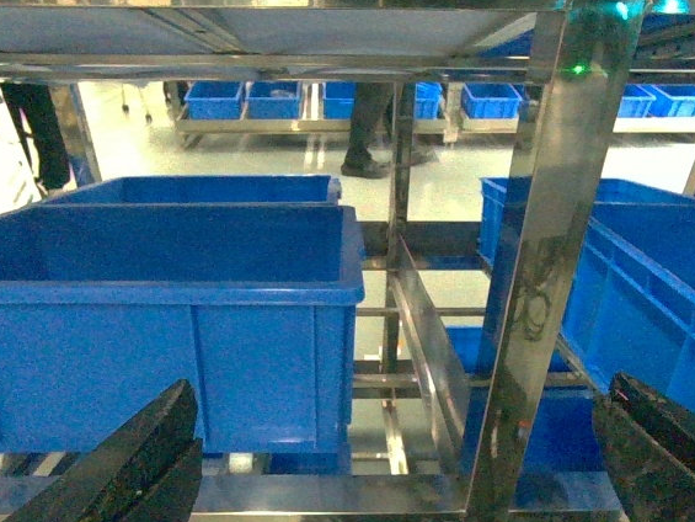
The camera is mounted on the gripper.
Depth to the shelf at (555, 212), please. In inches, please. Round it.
Approx. 11 in

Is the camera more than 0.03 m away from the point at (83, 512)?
Yes

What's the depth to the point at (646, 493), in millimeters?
Approx. 83 mm

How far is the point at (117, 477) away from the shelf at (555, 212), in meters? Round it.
Approx. 0.26 m

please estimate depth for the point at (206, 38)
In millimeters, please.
Approx. 390 mm

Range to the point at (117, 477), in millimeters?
Approx. 75 mm

